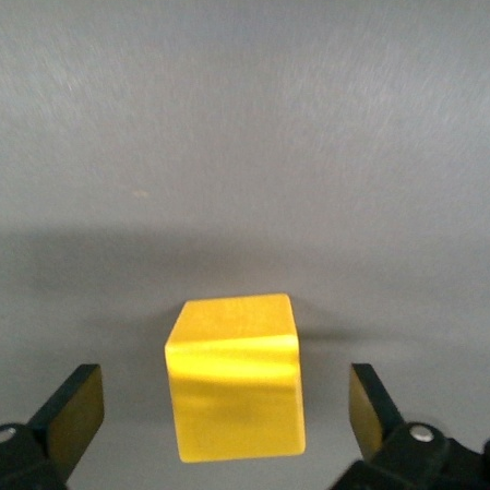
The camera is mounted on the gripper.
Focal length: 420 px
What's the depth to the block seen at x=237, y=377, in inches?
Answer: Approximately 6 in.
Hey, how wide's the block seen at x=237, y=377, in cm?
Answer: Approximately 5 cm.
